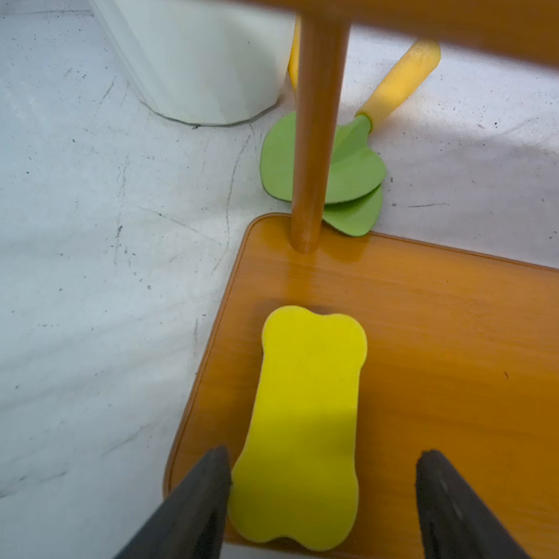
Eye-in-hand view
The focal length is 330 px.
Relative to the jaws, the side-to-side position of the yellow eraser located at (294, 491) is 1.0 cm to the left.
